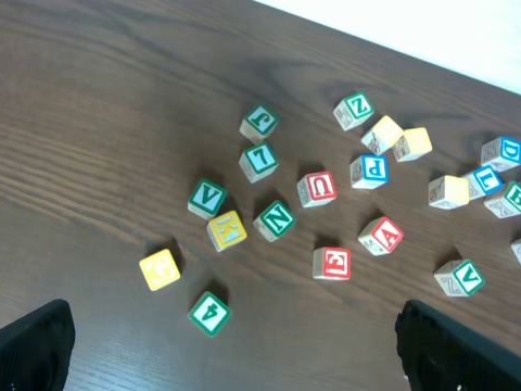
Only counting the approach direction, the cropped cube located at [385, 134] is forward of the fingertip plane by 328 millimetres.
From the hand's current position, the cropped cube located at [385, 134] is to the right.
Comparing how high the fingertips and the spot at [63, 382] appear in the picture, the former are higher.
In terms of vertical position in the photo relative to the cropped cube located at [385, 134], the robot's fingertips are further down.
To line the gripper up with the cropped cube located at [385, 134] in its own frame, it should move 178 millimetres right and 43 millimetres down.
